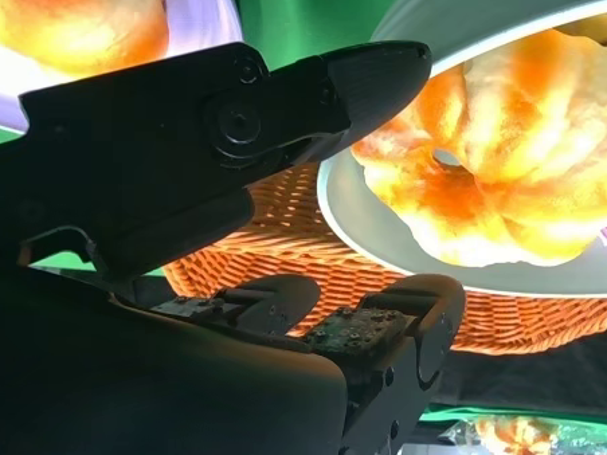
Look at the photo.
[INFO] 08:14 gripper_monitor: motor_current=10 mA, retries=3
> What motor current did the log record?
10 mA
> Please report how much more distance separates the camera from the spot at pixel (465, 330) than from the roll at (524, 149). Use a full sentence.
Measured from the camera, the spot at pixel (465, 330) sits behind the roll at (524, 149) by 10.5in.
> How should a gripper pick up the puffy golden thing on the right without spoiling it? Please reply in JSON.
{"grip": "gentle", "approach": "close slowly around the outer edge", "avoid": "squeezing hard or knocking the container"}
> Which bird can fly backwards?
The hummingbird
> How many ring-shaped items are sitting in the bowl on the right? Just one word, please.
One
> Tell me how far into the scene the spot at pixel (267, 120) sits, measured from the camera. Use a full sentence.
The photo places the spot at pixel (267, 120) at a depth of 3.2in.
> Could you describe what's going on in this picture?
A black mechanical gripper reaches in from the left towards a pale bowl holding a puffy, bread-like ring. Woven orange-brown wickerwork sits beneath the bowl, with green material around it. Parts of the scene are very brightly lit, and another golden, bread-like item shows in the top left corner.
